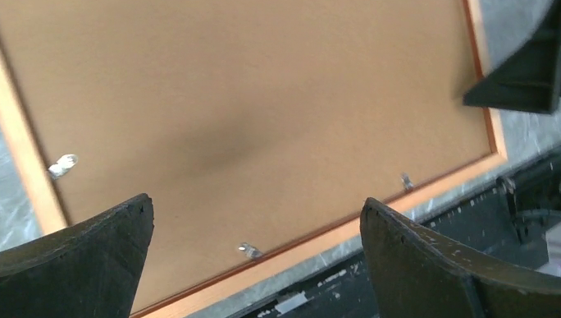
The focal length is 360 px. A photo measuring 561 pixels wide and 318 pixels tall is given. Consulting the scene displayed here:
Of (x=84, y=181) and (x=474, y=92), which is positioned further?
(x=474, y=92)

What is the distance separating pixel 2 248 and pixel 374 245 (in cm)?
24.3

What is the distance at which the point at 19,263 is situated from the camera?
7.5cm

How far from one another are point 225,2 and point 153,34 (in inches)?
2.50

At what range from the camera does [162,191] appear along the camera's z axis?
0.270 m

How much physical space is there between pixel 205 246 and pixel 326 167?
0.128 metres

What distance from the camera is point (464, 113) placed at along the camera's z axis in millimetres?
394

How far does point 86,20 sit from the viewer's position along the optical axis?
0.802 ft

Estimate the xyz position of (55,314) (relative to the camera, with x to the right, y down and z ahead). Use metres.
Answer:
(-0.053, 0.036, 0.080)

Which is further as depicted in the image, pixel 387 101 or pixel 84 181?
pixel 387 101

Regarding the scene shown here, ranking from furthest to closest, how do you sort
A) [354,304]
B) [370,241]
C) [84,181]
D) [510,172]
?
[510,172] > [354,304] > [84,181] > [370,241]

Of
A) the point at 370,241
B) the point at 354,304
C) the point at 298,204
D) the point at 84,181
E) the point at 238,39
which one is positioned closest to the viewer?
the point at 370,241

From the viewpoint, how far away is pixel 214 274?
0.945ft

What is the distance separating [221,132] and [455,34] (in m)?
0.281

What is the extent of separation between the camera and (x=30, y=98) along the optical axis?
0.233 meters

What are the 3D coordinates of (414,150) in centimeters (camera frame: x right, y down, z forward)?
(13.8, -0.8, 36.7)

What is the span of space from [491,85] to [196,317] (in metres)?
0.332

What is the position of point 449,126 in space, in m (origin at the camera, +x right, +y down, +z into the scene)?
(0.183, -0.034, 0.386)

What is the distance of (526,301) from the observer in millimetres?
54

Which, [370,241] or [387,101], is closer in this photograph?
[370,241]

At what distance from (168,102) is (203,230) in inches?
4.12

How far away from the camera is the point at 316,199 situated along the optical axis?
323mm

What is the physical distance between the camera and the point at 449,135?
1.268ft
